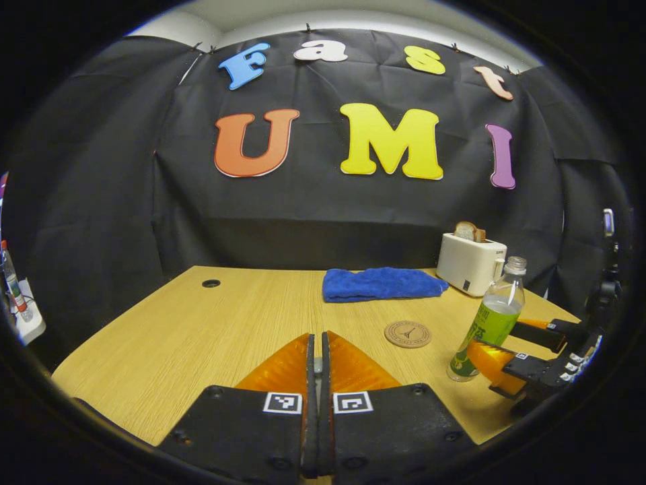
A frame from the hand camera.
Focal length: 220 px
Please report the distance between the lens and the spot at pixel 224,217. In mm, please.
Around 640mm.

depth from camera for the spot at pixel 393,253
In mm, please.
Around 648mm.

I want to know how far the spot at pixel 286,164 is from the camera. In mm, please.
Around 627mm.

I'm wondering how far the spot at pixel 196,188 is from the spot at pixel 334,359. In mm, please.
Around 742mm.

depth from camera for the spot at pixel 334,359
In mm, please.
Around 105mm.

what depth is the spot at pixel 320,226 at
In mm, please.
Around 632mm.

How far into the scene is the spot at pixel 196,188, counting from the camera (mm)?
Around 629mm.

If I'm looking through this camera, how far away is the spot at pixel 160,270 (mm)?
Around 637mm.

